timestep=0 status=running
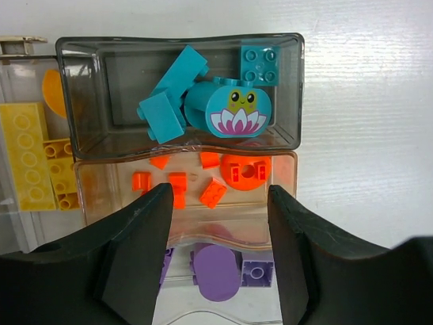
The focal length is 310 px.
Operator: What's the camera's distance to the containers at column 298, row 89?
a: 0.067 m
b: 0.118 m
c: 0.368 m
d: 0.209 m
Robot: d
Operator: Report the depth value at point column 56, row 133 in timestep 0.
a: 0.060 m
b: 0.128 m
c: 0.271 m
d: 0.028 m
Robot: c
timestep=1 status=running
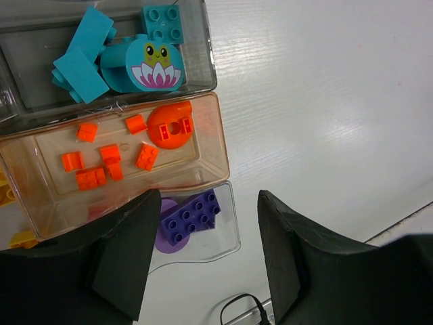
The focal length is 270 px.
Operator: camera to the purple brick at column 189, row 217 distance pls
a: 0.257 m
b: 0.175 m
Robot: a
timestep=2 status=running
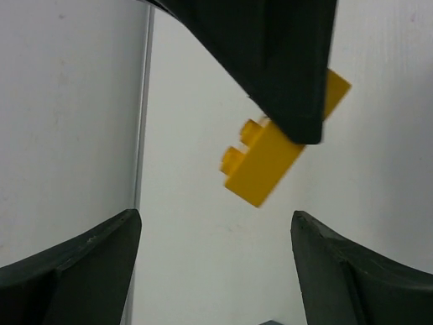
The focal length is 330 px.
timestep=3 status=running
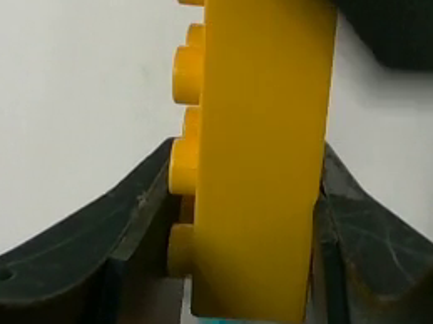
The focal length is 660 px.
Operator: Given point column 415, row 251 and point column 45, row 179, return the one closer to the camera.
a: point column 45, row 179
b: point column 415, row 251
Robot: b
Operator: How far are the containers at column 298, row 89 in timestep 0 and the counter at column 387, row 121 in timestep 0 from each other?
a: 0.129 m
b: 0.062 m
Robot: a
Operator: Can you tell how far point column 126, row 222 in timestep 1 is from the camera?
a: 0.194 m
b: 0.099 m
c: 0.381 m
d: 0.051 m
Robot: b
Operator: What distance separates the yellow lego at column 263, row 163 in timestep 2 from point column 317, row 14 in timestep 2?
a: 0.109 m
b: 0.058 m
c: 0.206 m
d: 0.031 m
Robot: b
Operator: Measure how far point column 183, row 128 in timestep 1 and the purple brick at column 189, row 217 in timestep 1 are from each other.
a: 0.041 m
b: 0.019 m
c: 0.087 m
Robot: c
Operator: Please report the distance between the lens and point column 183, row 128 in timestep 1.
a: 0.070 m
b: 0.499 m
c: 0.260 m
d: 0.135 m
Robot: c
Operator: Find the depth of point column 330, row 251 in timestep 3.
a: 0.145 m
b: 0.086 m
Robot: b
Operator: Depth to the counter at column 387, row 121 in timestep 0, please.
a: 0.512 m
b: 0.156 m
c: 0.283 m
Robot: c
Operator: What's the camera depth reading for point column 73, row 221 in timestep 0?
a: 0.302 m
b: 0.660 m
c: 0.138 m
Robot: a
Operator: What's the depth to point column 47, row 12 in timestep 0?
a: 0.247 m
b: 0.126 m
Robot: a
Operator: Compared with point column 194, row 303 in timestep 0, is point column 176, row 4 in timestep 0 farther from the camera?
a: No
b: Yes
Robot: a
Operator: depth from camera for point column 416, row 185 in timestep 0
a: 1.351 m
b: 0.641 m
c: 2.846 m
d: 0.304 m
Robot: d
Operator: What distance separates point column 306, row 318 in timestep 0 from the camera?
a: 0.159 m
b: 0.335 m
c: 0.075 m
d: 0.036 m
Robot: c
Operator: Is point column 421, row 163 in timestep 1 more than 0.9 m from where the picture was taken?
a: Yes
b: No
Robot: b
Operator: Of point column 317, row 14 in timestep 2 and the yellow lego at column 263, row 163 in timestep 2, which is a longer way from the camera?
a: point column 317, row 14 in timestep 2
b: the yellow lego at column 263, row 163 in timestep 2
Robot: b
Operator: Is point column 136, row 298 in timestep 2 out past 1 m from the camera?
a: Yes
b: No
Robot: b
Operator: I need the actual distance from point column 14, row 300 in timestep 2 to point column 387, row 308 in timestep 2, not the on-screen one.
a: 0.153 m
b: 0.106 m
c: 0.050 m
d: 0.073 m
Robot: d
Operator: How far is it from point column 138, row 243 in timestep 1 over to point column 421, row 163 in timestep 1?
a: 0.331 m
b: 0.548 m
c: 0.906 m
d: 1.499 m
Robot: b
